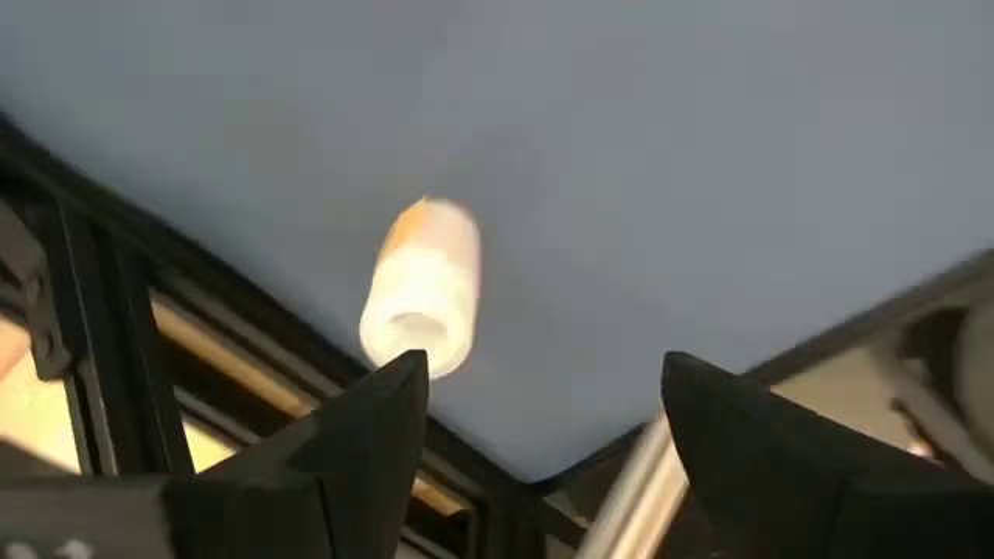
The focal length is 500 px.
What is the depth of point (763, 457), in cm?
7.2
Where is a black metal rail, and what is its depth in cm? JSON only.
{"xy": [93, 334], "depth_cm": 15.3}
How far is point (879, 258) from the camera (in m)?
0.19
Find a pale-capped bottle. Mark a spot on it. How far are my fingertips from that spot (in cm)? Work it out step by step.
Where the fingertips would meet: pixel (548, 372), depth ≈ 11.0 cm
Pale-capped bottle: pixel (420, 289), depth ≈ 13.8 cm
Ahead = object depth − fingertip depth = 13.8 − 11.0 = 2.8 cm
Right of the fingertips ≈ -3.2 cm
Down from the fingertips ≈ -1.8 cm
Straight-line distance = √(ahead² + right² + down²) = √(2.8² + (-3.2)² + (-1.8)²) = 4.6 cm
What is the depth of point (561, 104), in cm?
16.1
